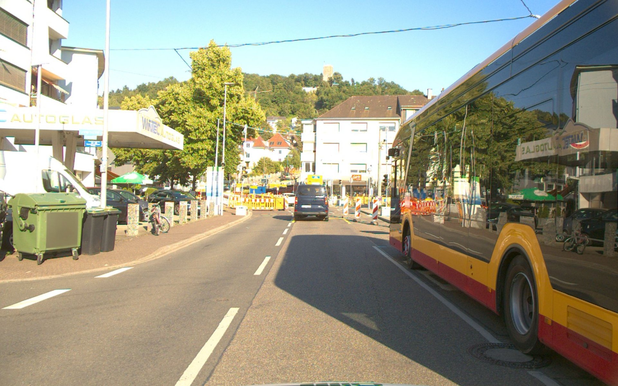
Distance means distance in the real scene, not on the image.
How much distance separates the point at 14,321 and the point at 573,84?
6432 millimetres

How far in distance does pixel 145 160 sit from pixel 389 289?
6145 centimetres

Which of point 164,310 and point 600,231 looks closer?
point 600,231

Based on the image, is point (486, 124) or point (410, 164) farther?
point (410, 164)

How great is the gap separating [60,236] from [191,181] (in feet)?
147

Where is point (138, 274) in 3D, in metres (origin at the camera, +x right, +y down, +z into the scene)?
(-3.42, 1.57, 10.13)

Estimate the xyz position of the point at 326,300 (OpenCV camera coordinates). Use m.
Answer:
(0.18, 1.52, 7.47)

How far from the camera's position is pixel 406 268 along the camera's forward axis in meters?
10.7

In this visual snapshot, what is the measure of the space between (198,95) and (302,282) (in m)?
38.5

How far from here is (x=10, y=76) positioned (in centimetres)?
2957

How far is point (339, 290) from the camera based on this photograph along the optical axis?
8.28m

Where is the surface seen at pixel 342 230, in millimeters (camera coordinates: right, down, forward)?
(1214, 1635, 21742)

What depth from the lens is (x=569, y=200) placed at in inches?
172

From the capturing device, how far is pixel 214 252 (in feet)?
45.1

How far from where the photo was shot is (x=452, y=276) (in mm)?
7721

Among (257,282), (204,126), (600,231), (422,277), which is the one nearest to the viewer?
(600,231)

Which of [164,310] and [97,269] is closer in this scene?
[164,310]

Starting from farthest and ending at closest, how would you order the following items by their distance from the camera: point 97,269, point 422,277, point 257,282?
point 97,269 > point 422,277 > point 257,282

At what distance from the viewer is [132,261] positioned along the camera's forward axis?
41.0ft

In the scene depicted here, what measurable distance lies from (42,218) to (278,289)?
6.04m

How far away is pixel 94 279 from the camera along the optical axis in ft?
30.9

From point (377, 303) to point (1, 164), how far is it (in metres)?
12.8

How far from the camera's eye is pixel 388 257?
12791mm
